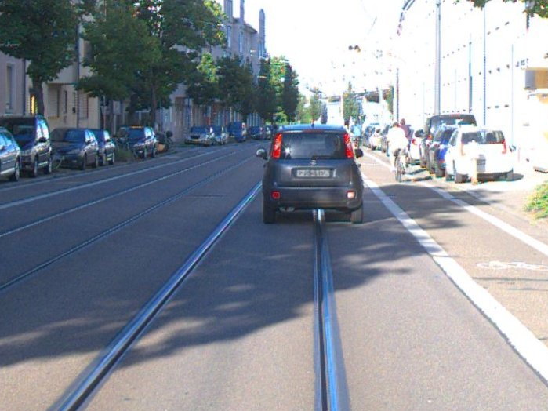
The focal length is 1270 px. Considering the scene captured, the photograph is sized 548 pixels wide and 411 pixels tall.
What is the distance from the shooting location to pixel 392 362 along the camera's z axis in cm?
813

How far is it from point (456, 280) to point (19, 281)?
14.0 feet

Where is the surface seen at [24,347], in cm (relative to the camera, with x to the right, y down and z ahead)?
(-169, 92, 881)

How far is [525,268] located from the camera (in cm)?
1389

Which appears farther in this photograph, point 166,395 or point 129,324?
point 129,324

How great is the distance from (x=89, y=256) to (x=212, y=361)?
649 centimetres

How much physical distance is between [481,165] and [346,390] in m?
27.7

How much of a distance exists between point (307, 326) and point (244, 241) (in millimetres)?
6756

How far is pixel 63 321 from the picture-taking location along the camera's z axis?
975 centimetres

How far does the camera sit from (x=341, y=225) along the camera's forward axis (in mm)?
19047

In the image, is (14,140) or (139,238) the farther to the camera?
(14,140)

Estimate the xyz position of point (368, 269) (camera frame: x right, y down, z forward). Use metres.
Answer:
(1.00, 0.64, 13.38)

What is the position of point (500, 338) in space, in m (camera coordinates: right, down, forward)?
(1.63, 0.91, 9.09)

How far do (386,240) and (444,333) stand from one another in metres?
7.46

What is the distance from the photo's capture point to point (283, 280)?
486 inches

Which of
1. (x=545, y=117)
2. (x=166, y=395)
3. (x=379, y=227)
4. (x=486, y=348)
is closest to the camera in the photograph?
(x=166, y=395)

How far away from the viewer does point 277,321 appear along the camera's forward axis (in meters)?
9.80

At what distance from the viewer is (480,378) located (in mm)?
7694

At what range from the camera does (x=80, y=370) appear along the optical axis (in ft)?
26.1

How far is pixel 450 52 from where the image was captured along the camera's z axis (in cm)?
6954

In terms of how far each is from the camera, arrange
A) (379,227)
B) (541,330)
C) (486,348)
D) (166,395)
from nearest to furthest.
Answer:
(166,395), (486,348), (541,330), (379,227)

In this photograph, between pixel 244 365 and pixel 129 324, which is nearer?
pixel 244 365

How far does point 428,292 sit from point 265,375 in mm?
3999
